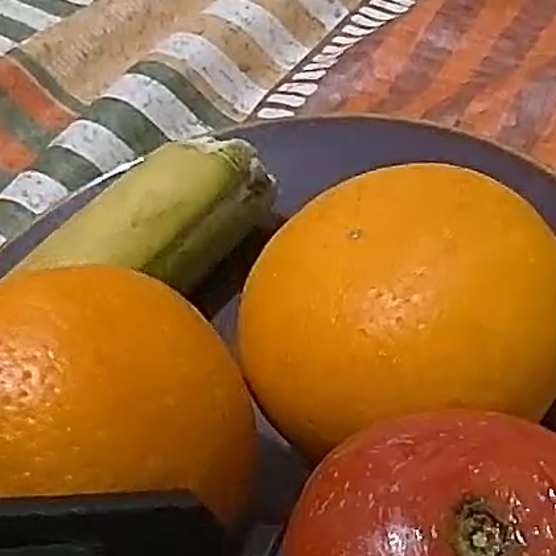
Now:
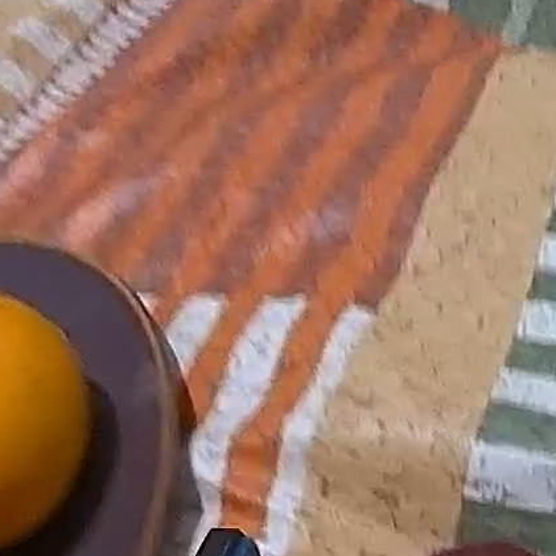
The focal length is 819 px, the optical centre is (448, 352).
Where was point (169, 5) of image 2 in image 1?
out of view
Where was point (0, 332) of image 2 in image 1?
[510, 207]
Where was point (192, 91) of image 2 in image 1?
out of view
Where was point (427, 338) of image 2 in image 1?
out of view
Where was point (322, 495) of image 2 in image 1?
out of view
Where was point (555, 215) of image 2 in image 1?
out of view
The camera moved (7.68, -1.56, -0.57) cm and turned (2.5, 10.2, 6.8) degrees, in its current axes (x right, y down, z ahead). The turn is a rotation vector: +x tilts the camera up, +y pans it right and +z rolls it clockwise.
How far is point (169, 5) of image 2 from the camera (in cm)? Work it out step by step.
Same point in image 1: out of view, so can't triangulate
Depth by eye: about 33.5 cm
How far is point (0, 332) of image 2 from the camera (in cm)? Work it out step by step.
Same point in image 1: (510, 207)
Lens distortion: too large to triangulate
Depth by eye: about 15.5 cm
